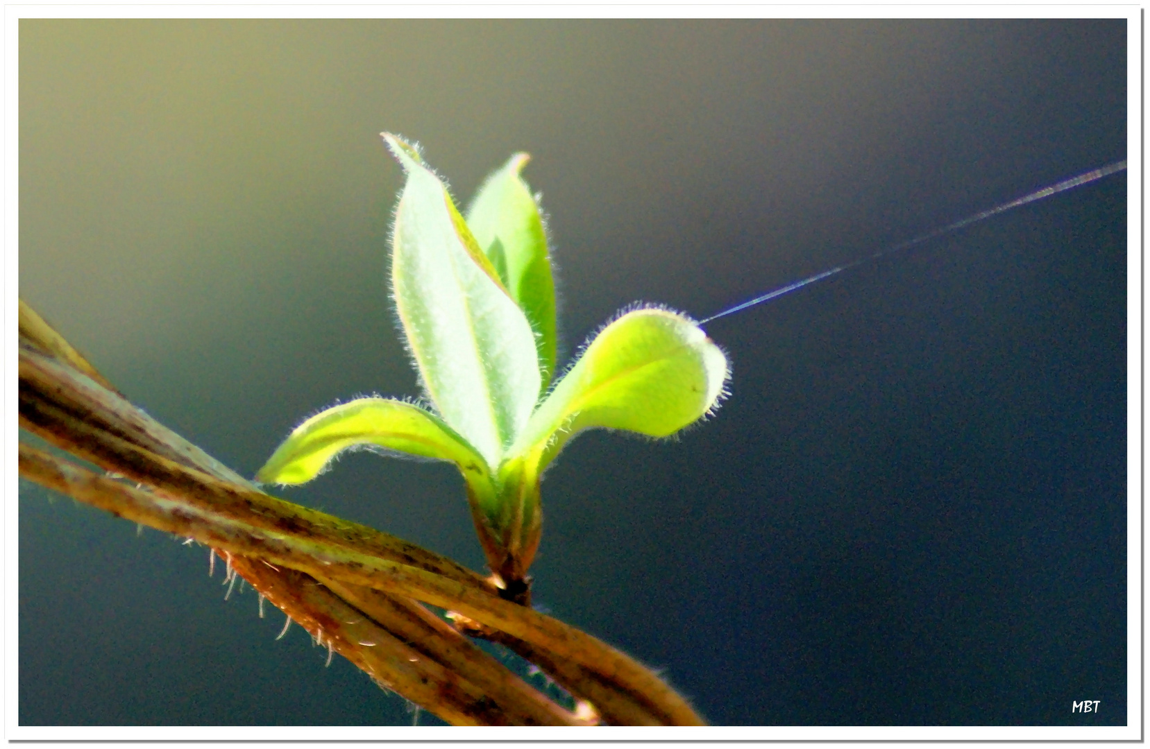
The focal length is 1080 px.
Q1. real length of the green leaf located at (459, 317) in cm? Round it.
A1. Approximately 2 cm

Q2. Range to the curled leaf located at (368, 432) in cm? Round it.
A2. Approximately 7 cm

